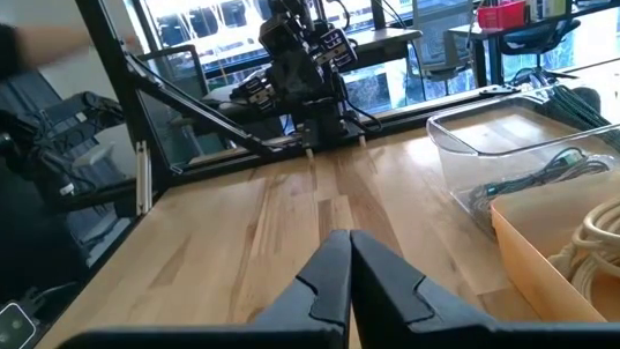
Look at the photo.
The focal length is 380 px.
the point at (323, 320)/the point at (497, 64) farther from lens: the point at (497, 64)
measured distance the point at (142, 133) to the point at (47, 1): 2.60 metres
the point at (9, 12) range from camera: 2.46 metres
